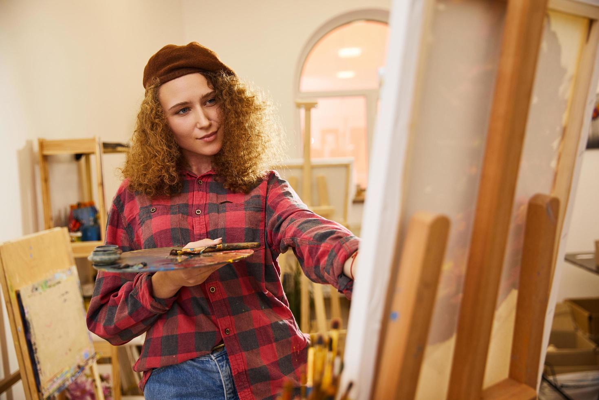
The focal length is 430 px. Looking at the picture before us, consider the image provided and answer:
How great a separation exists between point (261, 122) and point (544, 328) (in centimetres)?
83

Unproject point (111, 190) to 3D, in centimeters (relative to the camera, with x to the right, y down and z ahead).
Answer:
(-118, -6, 271)

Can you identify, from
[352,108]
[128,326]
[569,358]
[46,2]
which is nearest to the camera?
[128,326]

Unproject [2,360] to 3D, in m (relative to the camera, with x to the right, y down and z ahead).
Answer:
(-1.27, 0.68, 1.83)

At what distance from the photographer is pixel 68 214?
7.53 ft

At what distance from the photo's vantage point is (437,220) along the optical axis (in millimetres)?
471

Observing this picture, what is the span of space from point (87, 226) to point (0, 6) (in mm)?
1036

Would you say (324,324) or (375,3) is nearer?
(324,324)

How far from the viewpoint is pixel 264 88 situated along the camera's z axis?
3.94 metres

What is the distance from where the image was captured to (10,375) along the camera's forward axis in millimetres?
1884

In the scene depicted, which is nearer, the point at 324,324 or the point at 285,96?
the point at 324,324

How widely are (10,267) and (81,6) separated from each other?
5.02ft

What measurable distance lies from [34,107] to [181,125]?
143 centimetres

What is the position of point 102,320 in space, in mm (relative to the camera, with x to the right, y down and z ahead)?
(-459, 281, 1005)

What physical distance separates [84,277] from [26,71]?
1.11 metres

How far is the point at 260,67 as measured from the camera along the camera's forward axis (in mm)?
3848

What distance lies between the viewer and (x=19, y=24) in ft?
6.32

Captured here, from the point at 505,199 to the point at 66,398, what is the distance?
234 cm

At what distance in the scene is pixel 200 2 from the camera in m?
3.55

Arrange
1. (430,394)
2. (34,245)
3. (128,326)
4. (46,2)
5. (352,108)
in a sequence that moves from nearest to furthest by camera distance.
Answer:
(430,394) → (128,326) → (34,245) → (46,2) → (352,108)

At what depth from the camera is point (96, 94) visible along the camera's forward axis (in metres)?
2.42

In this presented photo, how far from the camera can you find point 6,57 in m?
1.86

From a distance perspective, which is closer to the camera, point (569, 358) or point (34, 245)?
point (34, 245)
